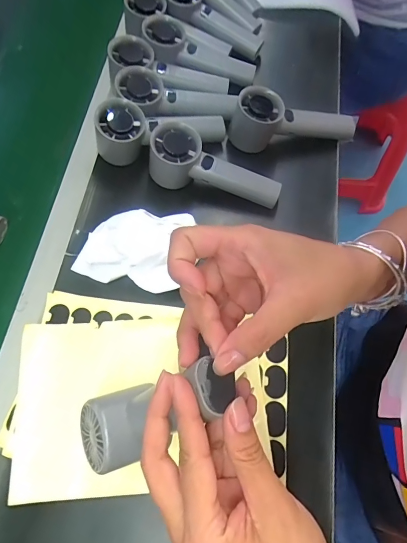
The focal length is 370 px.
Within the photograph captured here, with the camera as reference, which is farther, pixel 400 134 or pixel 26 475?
pixel 400 134

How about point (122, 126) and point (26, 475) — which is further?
point (122, 126)

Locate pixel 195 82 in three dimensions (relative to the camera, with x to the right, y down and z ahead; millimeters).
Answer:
(-11, -249, 479)

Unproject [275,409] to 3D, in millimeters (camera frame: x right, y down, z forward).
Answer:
(65, 125, 332)

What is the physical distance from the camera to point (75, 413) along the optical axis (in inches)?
12.95

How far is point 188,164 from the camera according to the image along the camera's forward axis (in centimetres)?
40.9

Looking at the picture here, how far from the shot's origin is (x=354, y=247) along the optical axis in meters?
0.245

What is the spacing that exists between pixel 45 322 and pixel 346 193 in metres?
1.112

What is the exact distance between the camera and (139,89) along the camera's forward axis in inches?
17.59

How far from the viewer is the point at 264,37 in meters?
0.562

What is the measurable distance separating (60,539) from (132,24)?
0.599m

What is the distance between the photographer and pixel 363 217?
4.172ft

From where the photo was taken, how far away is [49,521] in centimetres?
31.2

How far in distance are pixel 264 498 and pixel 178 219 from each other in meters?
0.299

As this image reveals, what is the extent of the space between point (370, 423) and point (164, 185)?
1.165 feet

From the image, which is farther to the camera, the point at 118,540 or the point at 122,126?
the point at 122,126

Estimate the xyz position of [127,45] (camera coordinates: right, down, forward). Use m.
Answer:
(-0.095, -0.284, 0.459)

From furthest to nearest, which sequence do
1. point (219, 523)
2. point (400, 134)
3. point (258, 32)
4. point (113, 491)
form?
point (400, 134), point (258, 32), point (113, 491), point (219, 523)

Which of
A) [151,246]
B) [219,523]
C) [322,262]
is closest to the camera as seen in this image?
[219,523]

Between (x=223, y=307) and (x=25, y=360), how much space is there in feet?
0.701

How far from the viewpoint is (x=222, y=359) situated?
0.197m

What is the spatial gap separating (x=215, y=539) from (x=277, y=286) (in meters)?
0.125

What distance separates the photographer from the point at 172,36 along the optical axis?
49.1 centimetres
